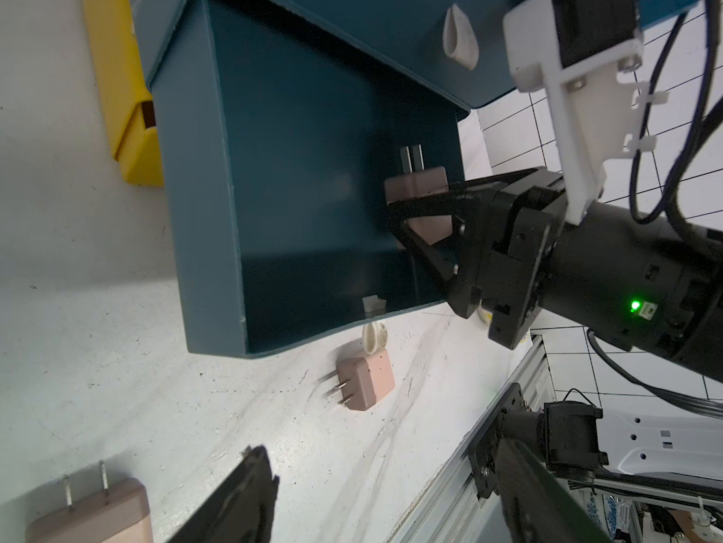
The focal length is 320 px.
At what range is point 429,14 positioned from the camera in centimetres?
13.1

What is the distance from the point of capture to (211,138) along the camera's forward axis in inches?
4.18

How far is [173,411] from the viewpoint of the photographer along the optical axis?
0.200 m

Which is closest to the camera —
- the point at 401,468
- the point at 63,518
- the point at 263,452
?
the point at 263,452

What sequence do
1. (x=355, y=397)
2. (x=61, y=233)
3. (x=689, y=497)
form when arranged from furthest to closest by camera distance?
(x=689, y=497) > (x=355, y=397) > (x=61, y=233)

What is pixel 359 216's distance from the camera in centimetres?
20.5

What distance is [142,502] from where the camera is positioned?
16.8 centimetres

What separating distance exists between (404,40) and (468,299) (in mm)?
115

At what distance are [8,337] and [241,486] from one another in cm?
16.2

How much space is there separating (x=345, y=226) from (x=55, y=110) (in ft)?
0.555

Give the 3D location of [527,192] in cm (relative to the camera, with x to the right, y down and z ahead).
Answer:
(7.5, -3.3, 14.1)

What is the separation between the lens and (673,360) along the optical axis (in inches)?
4.83

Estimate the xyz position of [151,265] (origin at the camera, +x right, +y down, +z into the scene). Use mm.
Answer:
(-129, -3, 205)

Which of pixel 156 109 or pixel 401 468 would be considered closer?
pixel 156 109

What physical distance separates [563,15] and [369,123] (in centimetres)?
11.9

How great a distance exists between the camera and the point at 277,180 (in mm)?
164

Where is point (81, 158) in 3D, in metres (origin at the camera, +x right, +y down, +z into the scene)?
(-0.158, -0.060, 0.190)

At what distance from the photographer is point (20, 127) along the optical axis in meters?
0.175

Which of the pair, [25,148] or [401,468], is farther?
[401,468]

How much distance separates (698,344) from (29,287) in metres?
0.299

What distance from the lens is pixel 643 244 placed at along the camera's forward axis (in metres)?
0.127

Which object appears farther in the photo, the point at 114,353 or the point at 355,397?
the point at 355,397
